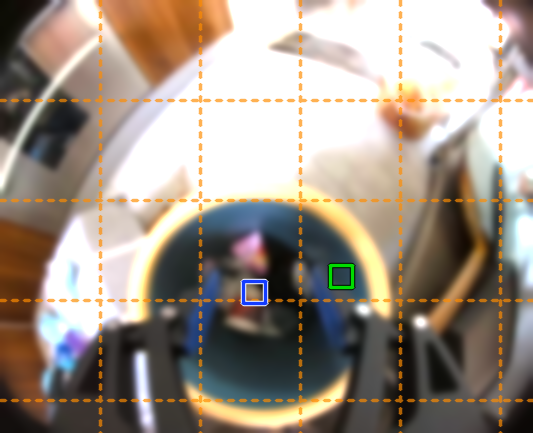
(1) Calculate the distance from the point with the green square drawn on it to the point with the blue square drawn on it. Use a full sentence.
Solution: The distance from the point with the green square drawn on it to the point with the blue square drawn on it is 18.5 cm.
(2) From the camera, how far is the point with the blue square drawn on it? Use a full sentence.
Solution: The camera sees the point with the blue square drawn on it at a depth of 35.0 cm.
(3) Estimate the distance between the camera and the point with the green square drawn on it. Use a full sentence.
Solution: From the lens, the point with the green square drawn on it is about 21.1 cm away.
